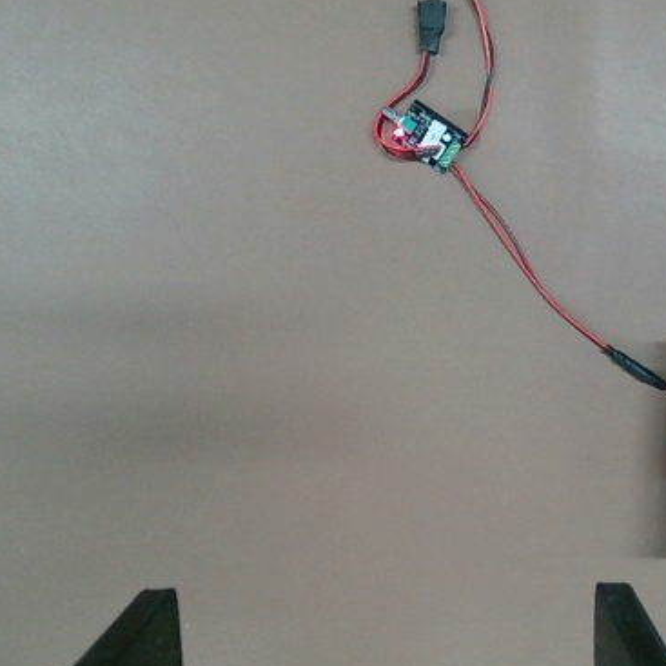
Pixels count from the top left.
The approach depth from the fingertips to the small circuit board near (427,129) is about 38.4cm.
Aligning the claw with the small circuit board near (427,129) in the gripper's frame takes 0.3cm right and 18.5cm up.
